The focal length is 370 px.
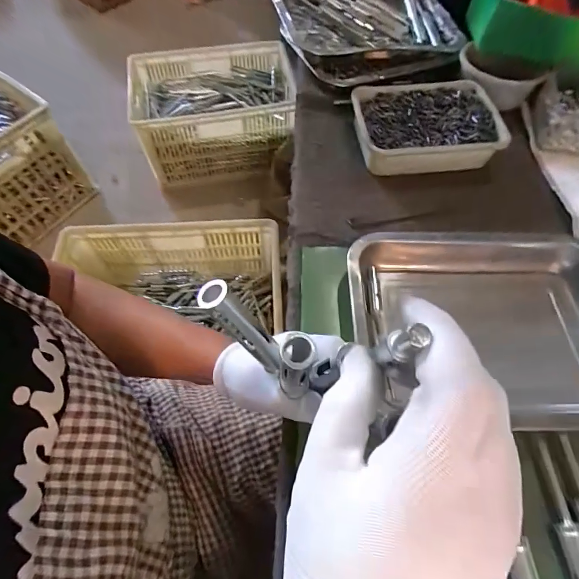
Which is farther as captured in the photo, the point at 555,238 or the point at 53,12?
the point at 53,12

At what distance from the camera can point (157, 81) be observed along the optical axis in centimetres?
105.1

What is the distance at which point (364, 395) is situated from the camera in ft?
0.49

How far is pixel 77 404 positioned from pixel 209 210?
3.279ft

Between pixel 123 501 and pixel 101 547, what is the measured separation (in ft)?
0.09

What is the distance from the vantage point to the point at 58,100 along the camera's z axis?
1.31 m

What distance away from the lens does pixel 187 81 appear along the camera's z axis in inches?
41.82

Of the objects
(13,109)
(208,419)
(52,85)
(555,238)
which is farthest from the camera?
(52,85)

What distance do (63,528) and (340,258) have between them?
0.31 metres

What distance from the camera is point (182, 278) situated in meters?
0.91

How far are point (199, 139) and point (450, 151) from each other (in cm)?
78.5

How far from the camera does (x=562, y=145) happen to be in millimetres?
468

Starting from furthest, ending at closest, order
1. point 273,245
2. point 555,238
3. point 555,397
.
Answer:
point 273,245
point 555,238
point 555,397

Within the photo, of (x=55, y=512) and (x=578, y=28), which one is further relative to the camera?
(x=578, y=28)

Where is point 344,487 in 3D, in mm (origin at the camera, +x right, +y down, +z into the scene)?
(19, 70, 130)

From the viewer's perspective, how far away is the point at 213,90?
1059 millimetres

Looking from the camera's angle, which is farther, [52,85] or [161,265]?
[52,85]

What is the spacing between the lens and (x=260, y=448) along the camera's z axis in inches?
16.66

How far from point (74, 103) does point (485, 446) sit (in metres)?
1.60

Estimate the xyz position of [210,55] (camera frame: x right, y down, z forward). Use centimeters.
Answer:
(-22.7, -67.1, 105.0)

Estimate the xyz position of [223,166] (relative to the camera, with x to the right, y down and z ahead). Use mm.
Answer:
(-198, -366, 1090)

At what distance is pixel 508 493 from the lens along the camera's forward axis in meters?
0.12

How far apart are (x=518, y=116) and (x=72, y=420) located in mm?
644
